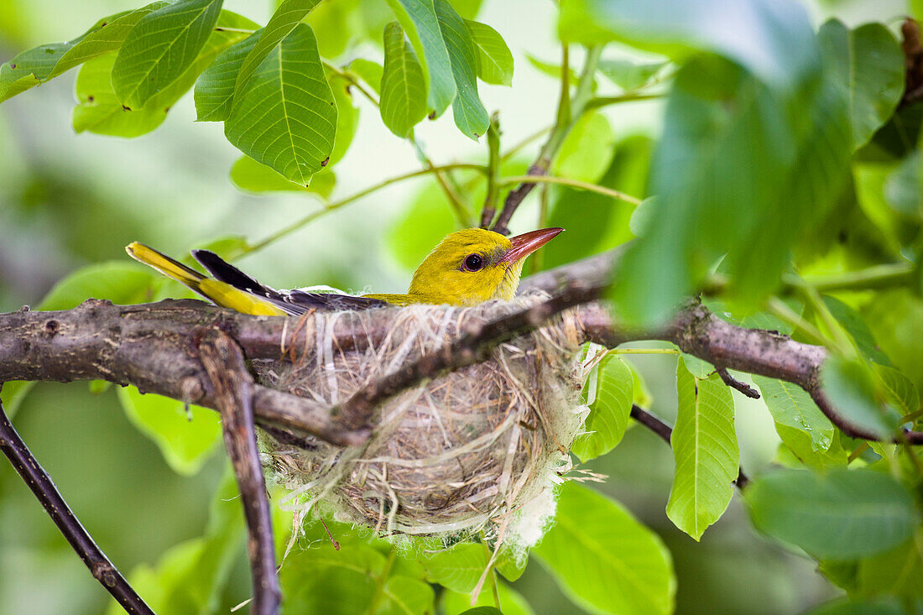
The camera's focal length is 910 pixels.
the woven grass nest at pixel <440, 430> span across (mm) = 146
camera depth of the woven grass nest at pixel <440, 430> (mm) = 409
